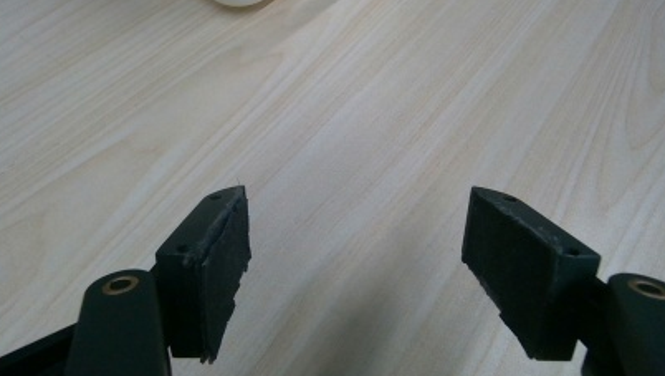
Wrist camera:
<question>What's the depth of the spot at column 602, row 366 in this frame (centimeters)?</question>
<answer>6.1</answer>
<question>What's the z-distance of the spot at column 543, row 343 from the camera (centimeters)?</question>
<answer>7.3</answer>
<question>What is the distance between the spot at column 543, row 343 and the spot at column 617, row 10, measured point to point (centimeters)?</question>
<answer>22.9</answer>
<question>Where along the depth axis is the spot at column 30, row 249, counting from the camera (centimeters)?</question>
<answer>14.0</answer>
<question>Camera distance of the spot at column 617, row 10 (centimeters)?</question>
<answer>21.1</answer>
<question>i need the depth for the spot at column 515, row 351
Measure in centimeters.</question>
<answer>12.6</answer>
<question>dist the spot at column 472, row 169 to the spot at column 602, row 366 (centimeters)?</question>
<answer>10.7</answer>
